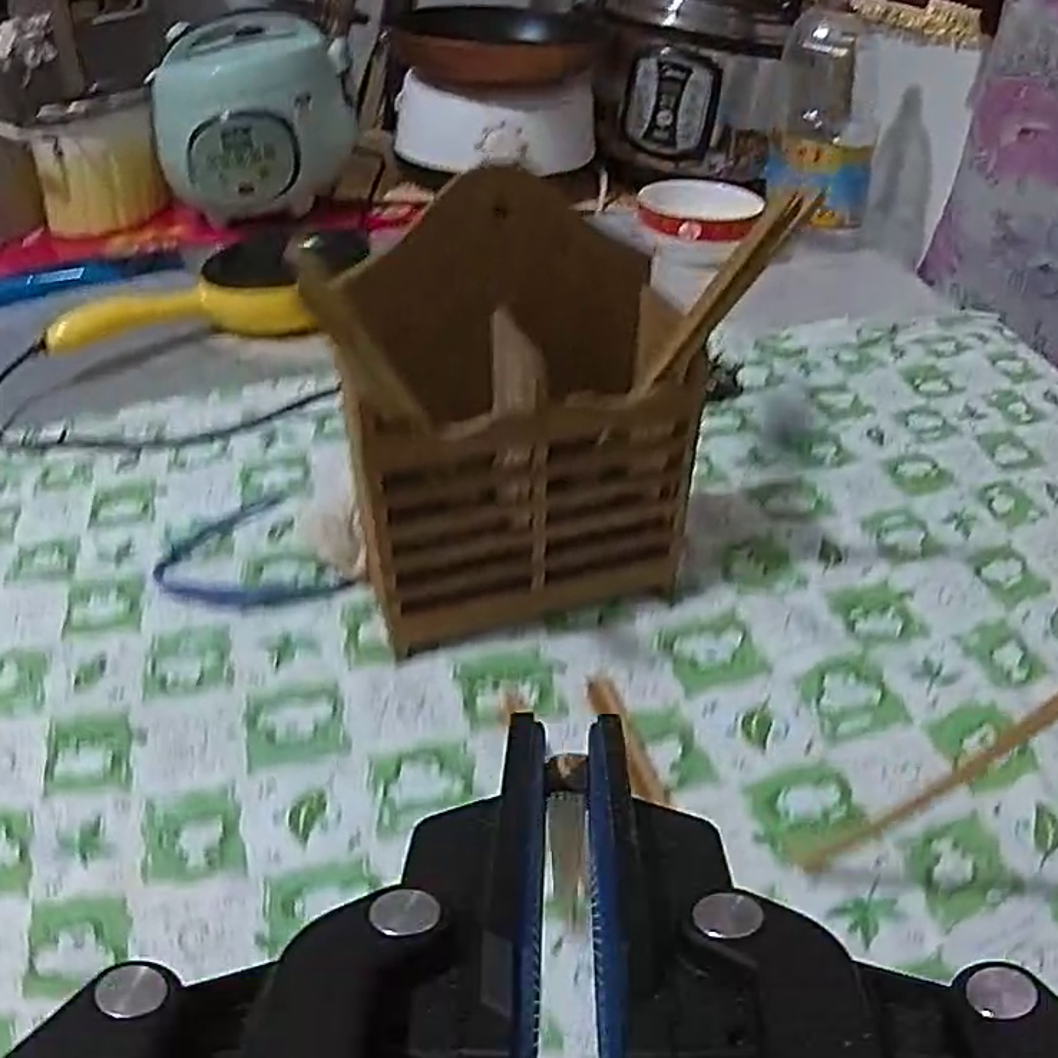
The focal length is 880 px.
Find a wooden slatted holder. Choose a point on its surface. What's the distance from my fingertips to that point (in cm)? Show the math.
Where the fingertips would meet: at (565, 750), depth ≈ 13.1 cm
Wooden slatted holder: at (542, 492), depth ≈ 36.5 cm
Ahead = object depth − fingertip depth = 36.5 − 13.1 = 23.4 cm
Right of the fingertips ≈ -1.0 cm
Down from the fingertips ≈ -4.6 cm
Distance = √(ahead² + right² + down²) = √(23.4² + (-1.0)² + (-4.6)²) = 23.9 cm
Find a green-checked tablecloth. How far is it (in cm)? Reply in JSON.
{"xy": [134, 693], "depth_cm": 35.6}
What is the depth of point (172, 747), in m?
0.34
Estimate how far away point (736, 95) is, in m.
0.89
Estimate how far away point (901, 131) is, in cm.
90.1
